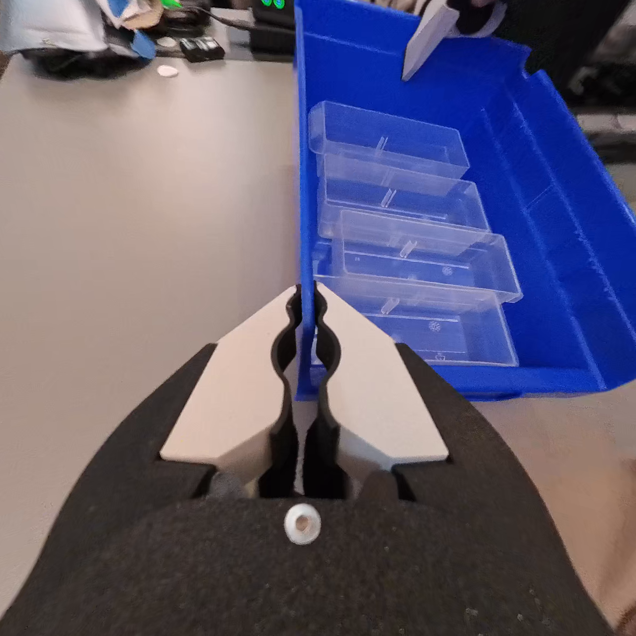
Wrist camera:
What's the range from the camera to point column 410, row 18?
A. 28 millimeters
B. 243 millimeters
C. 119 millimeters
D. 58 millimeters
B.
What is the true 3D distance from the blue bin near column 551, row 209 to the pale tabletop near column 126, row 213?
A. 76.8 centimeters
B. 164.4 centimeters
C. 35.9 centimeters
C.
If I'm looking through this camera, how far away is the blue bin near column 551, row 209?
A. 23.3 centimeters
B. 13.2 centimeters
A.
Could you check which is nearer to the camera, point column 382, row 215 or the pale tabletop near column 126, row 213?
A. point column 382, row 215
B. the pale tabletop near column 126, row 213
A.
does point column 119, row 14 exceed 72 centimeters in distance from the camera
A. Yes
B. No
B.
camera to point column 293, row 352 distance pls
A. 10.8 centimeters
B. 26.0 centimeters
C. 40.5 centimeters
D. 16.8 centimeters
A.
